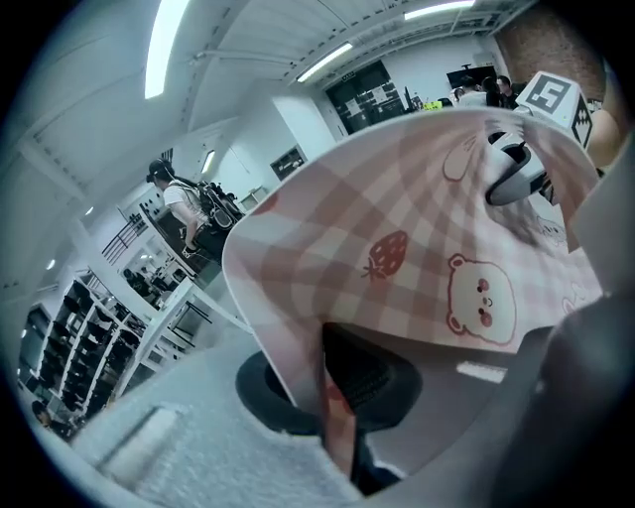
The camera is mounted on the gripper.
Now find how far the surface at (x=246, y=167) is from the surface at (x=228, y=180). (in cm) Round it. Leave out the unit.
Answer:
116
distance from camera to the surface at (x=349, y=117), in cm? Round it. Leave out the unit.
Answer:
370
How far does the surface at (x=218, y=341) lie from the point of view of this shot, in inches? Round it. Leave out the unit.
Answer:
57
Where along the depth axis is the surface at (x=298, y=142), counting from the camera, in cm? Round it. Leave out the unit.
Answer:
251
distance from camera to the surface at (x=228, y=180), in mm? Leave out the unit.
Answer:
4098
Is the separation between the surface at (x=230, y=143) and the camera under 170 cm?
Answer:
No
